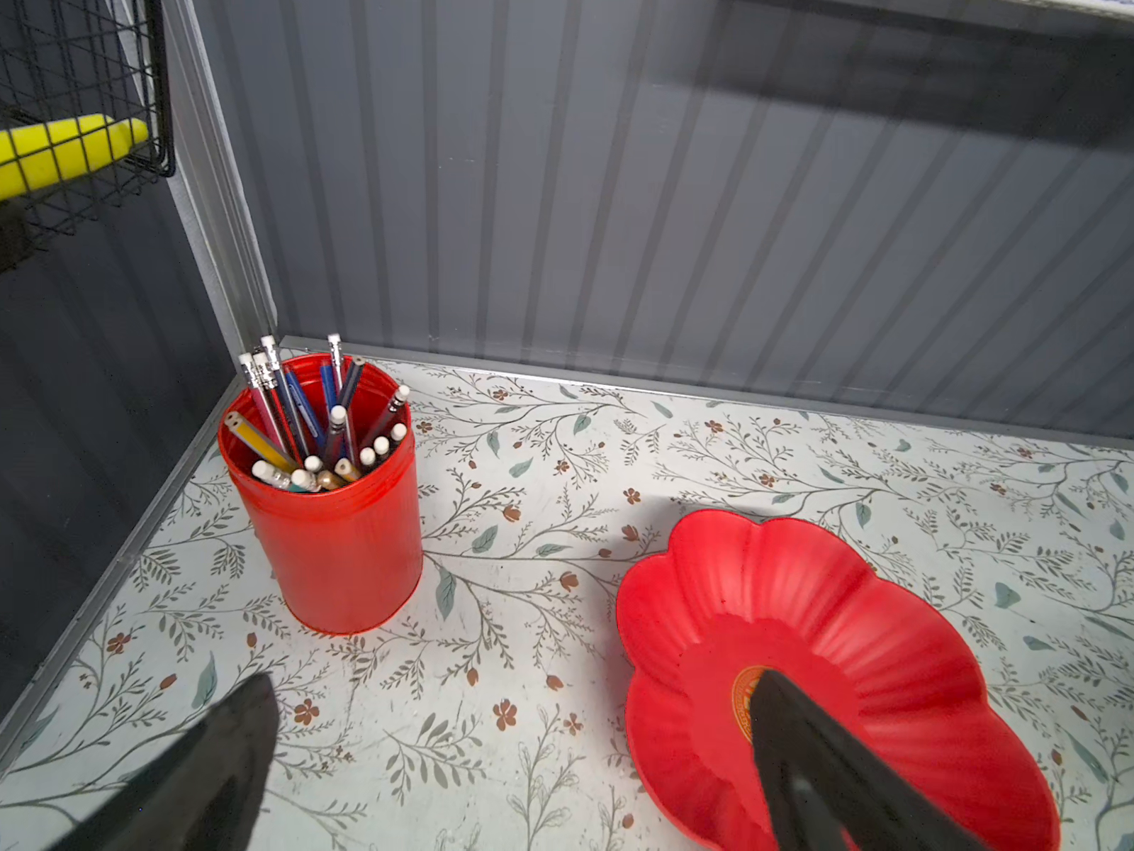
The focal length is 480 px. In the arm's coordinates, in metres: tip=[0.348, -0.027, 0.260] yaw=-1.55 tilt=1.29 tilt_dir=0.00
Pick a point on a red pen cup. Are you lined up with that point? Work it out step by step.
Red pen cup: at (339, 539)
Where the gripper would land if lowered vertically: below the image
Error right in the image ≈ -0.082 m
Error up in the image ≈ 0.117 m
Image right, in the arm's axes = (cos(yaw), sin(yaw)) = (cos(-1.55), sin(-1.55)) = (0.021, -1.000)
Image up, in the arm's axes = (-sin(yaw), cos(yaw)) = (1.000, 0.021)
Move = error right * image right + error up * image up = -0.082 * (0.021, -1.000) + 0.117 * (1.000, 0.021) = (0.115, 0.084) m
Target = tip + move = (0.348, -0.027) + (0.115, 0.084) = (0.463, 0.057) m
Distance to move = sqrt(0.115^2 + 0.084^2) = 0.142 m
Lined up (within 0.02 m)? 0.142 >= 0.02, so no
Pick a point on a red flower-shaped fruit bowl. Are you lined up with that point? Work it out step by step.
Red flower-shaped fruit bowl: at (755, 598)
Where the gripper would land if lowered vertically: below the image
Error right in the image ≈ 0.217 m
Error up in the image ≈ 0.157 m
Image right, in the arm's axes = (cos(yaw), sin(yaw)) = (cos(-1.55), sin(-1.55)) = (0.021, -1.000)
Image up, in the arm's axes = (-sin(yaw), cos(yaw)) = (1.000, 0.021)
Move = error right * image right + error up * image up = 0.217 * (0.021, -1.000) + 0.157 * (1.000, 0.021) = (0.162, -0.214) m
Target = tip + move = (0.348, -0.027) + (0.162, -0.214) = (0.510, -0.241) m
Distance to move = sqrt(0.162^2 + (-0.214)^2) = 0.268 m
Lined up (within 0.02 m)? 0.268 >= 0.02, so no
